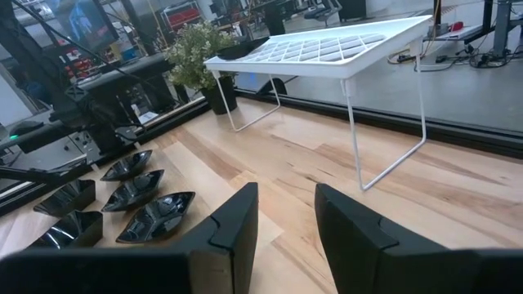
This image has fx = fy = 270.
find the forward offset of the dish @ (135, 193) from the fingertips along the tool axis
around 284 millimeters

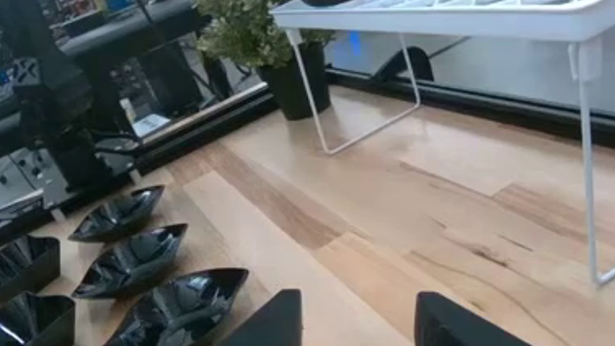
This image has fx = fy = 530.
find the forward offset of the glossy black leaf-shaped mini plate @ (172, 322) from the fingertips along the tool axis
around 213 millimeters

